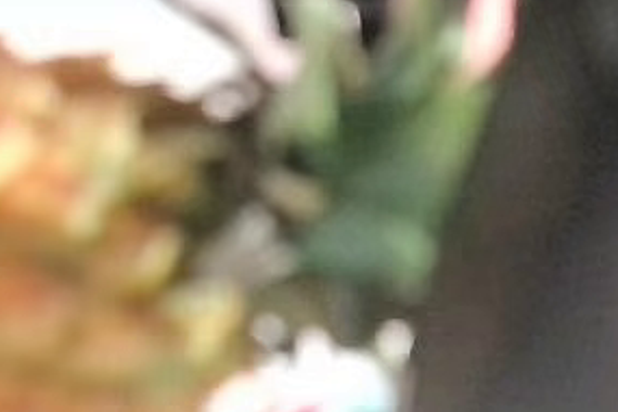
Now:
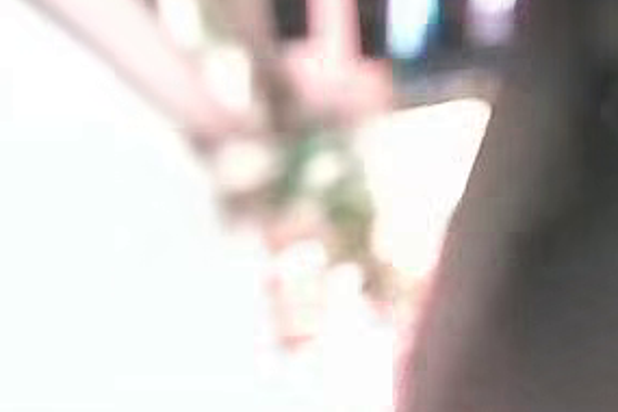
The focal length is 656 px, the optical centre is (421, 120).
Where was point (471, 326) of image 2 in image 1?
on the gripper
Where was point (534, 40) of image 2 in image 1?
on the gripper
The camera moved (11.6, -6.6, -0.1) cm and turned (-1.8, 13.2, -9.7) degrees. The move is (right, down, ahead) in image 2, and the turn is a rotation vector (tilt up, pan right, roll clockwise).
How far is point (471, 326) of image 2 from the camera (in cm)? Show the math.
Match in image 1: it moves with the camera, so can't triangulate
Estimated depth ≈ 6.1 cm
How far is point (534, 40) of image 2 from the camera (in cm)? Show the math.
Match in image 1: it moves with the camera, so can't triangulate
Estimated depth ≈ 5.2 cm
